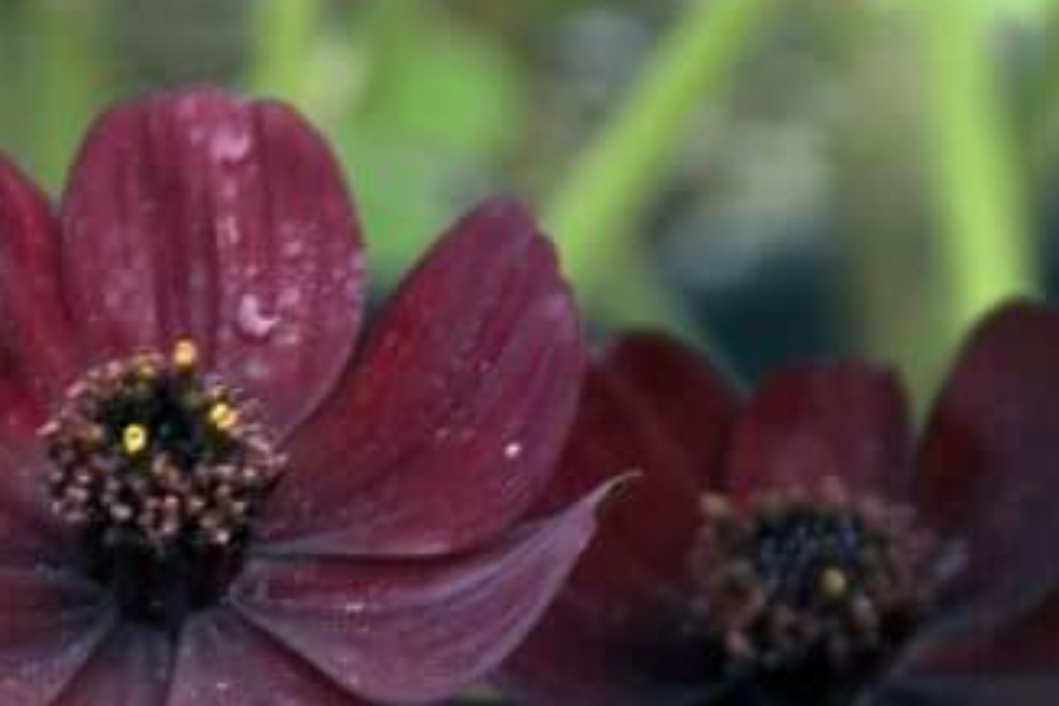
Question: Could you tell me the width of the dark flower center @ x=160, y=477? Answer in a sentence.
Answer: That'd be about 0.012 meters.

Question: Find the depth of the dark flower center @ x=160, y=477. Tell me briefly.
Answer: Roughly 0.349 meters.

